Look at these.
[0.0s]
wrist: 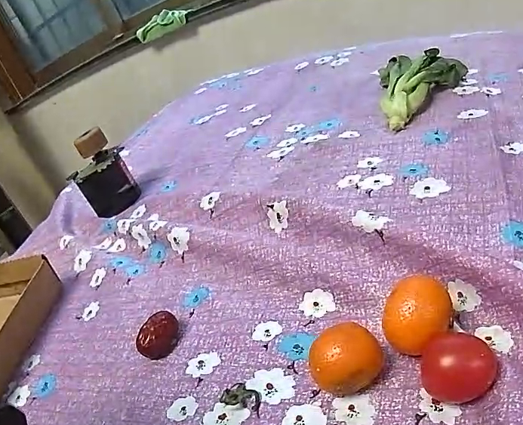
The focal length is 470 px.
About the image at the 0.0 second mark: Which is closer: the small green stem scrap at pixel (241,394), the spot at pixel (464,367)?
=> the spot at pixel (464,367)
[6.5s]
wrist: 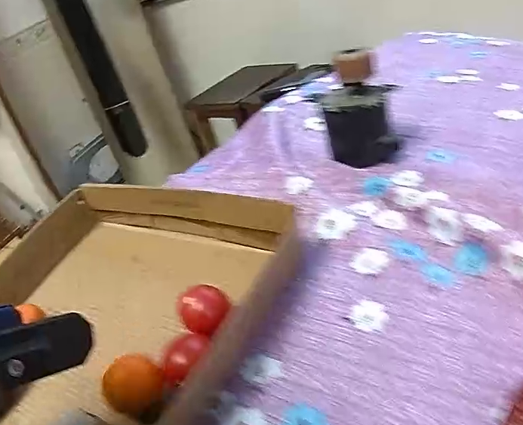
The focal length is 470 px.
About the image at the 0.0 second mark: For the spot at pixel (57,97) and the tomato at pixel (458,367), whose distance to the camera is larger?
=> the spot at pixel (57,97)
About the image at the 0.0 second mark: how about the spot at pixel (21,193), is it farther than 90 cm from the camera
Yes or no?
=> yes
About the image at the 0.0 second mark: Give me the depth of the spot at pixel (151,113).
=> 174.4 cm
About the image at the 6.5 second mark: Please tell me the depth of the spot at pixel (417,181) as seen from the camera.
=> 33.3 cm
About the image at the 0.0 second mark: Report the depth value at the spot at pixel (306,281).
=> 26.3 cm
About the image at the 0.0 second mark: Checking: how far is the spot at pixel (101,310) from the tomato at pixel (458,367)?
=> 27.0 cm
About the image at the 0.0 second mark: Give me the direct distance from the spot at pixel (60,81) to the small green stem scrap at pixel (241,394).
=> 193.1 cm
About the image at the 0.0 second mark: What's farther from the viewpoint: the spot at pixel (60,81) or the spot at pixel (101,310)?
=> the spot at pixel (60,81)
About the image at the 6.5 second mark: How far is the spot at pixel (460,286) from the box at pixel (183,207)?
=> 19.3 cm
